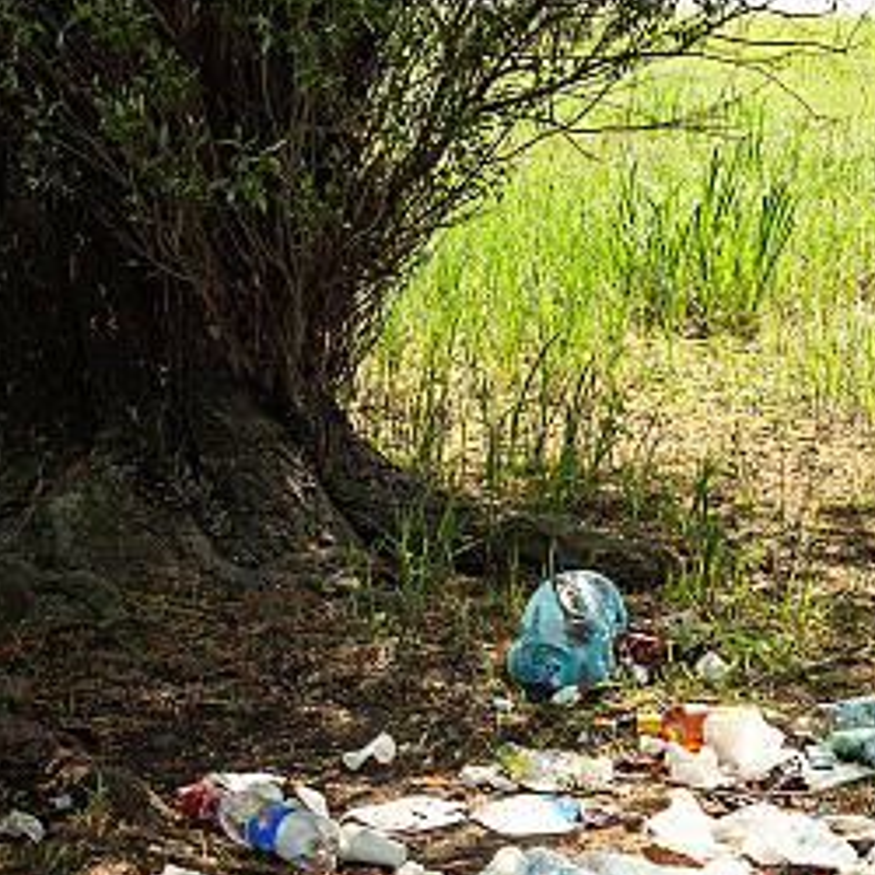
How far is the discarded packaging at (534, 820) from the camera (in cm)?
428.1
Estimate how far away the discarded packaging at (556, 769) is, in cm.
453.9
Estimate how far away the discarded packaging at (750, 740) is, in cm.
464.1
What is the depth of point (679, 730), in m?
4.77
